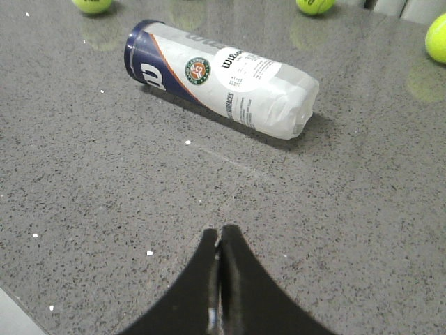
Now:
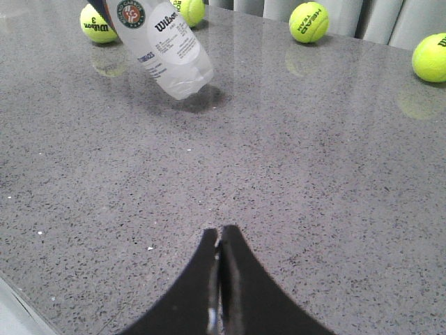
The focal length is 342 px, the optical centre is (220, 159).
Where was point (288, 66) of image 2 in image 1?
[293, 43]
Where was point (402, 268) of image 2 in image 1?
[407, 275]
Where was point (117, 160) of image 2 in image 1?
[113, 154]
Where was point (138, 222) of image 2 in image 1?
[136, 225]
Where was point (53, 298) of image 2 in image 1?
[51, 307]
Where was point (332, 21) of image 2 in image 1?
out of view
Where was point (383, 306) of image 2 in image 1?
[386, 316]
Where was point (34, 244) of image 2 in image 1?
[30, 248]
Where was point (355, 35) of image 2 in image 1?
[365, 5]
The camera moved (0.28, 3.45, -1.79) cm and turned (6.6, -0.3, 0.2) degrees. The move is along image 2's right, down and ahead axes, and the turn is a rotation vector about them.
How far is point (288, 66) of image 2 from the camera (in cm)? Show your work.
Same point in image 1: (293, 43)
Lens distortion: small
Corrected for the turn = (293, 43) rotated by (-6.6, 0.3, -0.2) degrees = (292, 85)
Shift in y = 85 - 66 = 19 px
Pixels from centre = 85 - 159 = -74 px
Depth = (focal length · move down - pixels from centre · move ahead) / shift = (342 · 3.45 - (-74) · (-1.79)) / 19 = (1179.9 - 132.46) / 19 = 1047.44 / 19 = 55.1 cm
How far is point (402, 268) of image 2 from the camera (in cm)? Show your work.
Same point in image 1: (407, 275)
Lens distortion: small
Corrected for the turn = (407, 275) rotated by (-6.6, 0.3, -0.2) degrees = (419, 321)
Shift in y = 321 - 268 = 53 px
Pixels from centre = 321 - 159 = 162 px
Depth = (focal length · move down - pixels from centre · move ahead) / shift = (342 · 3.45 - 162 · (-1.79)) / 53 = (1179.9 - (-289.98)) / 53 = 1469.88 / 53 = 27.7 cm
